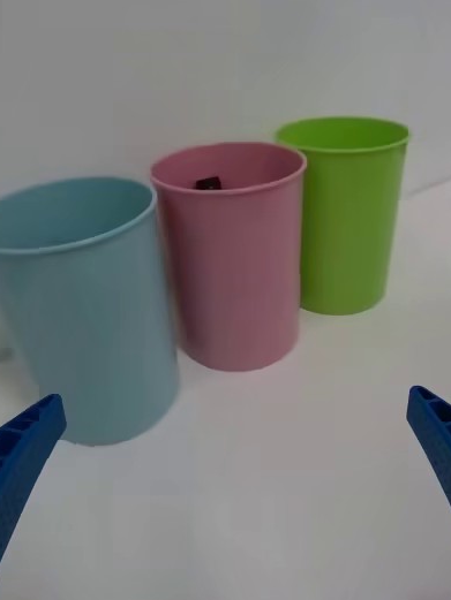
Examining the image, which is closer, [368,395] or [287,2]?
[368,395]

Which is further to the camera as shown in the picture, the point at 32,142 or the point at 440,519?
the point at 32,142

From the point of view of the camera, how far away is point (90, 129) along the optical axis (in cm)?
51.7

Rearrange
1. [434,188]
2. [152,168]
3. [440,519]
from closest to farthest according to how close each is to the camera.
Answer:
[440,519] < [152,168] < [434,188]

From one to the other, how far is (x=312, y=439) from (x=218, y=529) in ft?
0.403

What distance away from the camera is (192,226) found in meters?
0.429

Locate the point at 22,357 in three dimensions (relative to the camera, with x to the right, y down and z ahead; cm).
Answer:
(-18.3, 5.1, 41.6)

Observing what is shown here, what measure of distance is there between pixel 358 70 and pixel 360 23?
0.217 ft

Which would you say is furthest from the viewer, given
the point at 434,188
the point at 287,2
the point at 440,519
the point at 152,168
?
the point at 434,188

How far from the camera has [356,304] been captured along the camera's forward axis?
59.5 centimetres

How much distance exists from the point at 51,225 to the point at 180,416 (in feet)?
0.787

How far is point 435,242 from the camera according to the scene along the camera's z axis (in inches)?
29.19

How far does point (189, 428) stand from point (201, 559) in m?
0.130

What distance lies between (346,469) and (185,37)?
50.7cm

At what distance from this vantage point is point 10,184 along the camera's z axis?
0.496 m

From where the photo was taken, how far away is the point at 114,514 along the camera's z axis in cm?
40.5

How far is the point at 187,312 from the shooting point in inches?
20.15

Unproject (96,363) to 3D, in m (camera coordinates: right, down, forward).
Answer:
(-0.113, 0.055, 0.403)

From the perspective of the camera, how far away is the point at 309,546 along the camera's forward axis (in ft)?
1.190

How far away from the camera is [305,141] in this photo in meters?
0.608

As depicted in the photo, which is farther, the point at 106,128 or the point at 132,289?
the point at 106,128

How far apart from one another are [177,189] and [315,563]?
1.078 feet

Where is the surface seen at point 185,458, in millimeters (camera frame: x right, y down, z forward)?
(-38, 152, 444)
